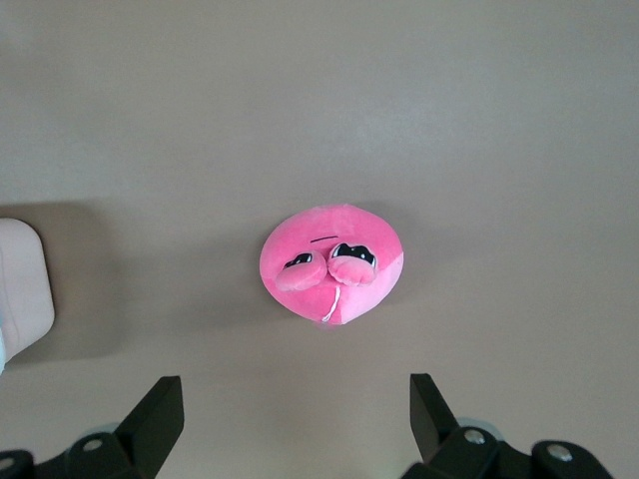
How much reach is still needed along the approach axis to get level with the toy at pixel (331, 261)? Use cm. 25.7 cm.
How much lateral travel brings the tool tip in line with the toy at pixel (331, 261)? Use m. Right by 0.024 m.
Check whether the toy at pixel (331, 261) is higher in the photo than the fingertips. Yes.
